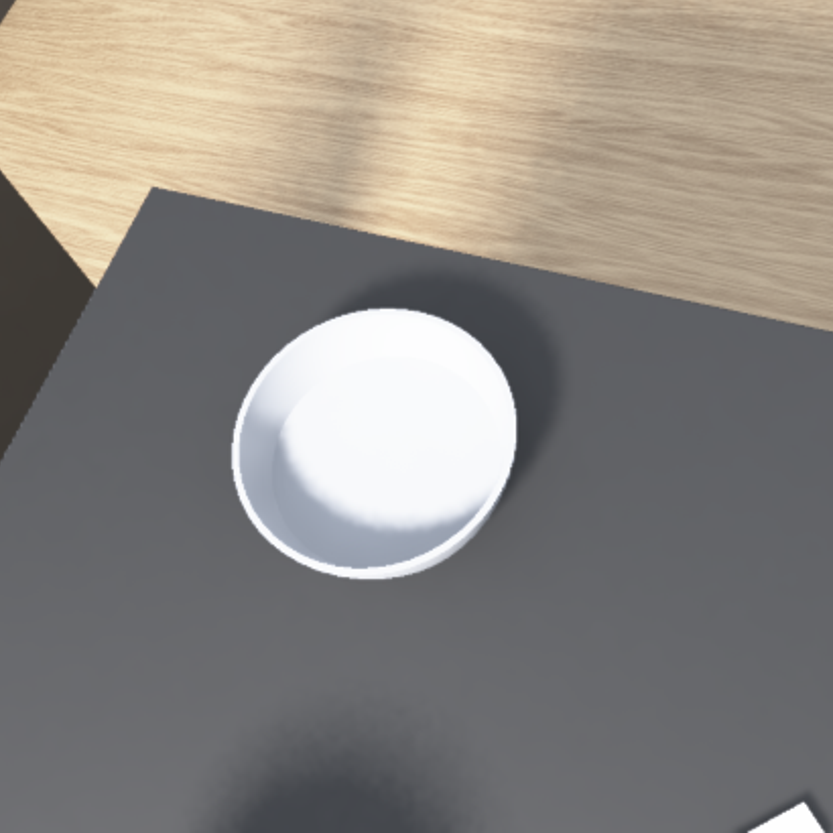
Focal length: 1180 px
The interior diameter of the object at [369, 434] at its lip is 11cm.
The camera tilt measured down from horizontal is 62°.
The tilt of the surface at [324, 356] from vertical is 17°.
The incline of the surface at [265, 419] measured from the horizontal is 74°.
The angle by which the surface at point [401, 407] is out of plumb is 90°.
